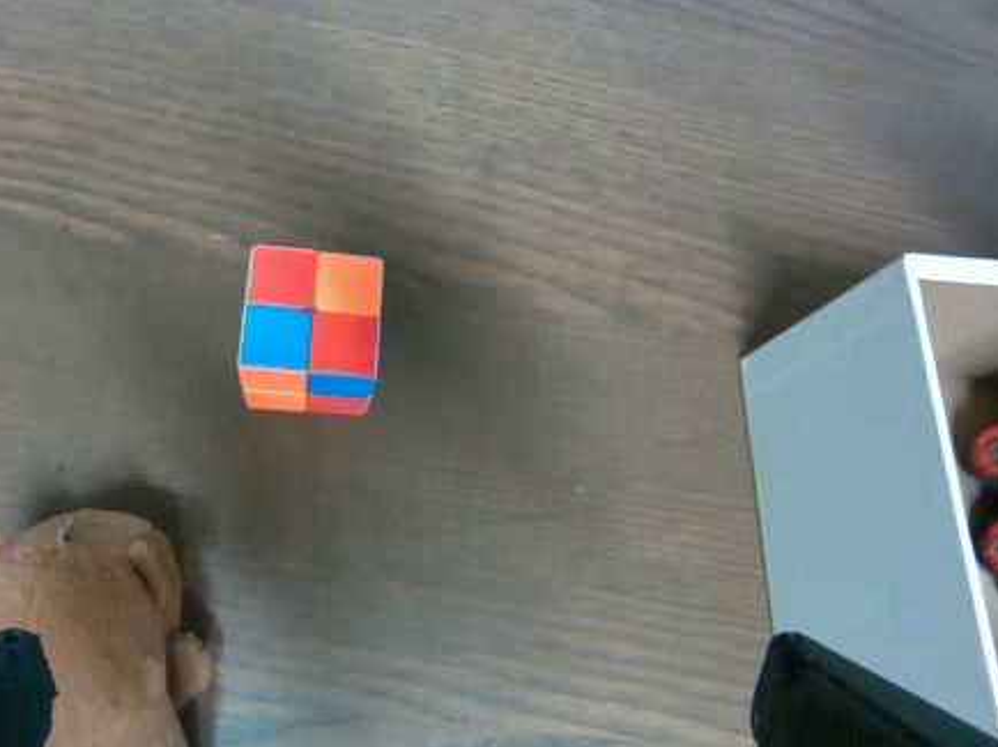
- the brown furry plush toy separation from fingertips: 0.151 m
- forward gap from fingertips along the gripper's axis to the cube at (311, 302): 0.192 m
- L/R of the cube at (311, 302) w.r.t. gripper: Left
